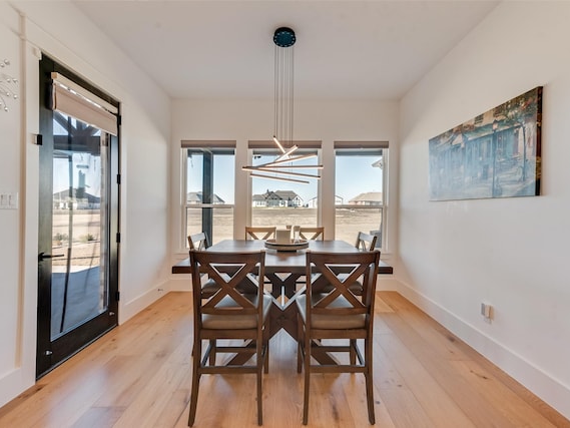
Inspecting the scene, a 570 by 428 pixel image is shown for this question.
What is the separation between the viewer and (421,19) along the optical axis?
233cm

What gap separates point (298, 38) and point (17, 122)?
89.8 inches

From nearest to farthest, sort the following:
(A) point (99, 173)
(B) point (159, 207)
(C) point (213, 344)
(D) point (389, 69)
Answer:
(C) point (213, 344), (A) point (99, 173), (D) point (389, 69), (B) point (159, 207)

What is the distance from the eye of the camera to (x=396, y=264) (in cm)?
407

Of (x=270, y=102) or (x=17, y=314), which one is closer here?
(x=17, y=314)

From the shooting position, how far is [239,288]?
235 centimetres

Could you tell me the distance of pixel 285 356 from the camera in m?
2.26

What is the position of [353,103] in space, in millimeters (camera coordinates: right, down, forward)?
(1001, -1622, 4042)

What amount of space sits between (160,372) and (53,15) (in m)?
2.75

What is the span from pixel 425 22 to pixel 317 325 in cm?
264

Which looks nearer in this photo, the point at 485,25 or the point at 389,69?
the point at 485,25

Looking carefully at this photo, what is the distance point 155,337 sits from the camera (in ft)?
8.47

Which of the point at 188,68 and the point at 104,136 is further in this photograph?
the point at 188,68

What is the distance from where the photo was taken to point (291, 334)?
2049 mm

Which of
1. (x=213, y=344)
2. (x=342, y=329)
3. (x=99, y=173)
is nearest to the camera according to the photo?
(x=342, y=329)

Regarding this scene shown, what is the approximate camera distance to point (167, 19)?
2.35 metres

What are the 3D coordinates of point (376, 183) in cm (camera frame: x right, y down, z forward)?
(139, -46, 420)

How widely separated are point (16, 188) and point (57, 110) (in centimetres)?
68

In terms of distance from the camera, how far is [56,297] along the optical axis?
2.11 meters

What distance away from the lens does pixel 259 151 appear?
416 centimetres

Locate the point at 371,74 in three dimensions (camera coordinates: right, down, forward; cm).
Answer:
(103, -167, 328)

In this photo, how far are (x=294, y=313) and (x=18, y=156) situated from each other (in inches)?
83.5

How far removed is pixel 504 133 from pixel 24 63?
3.40m
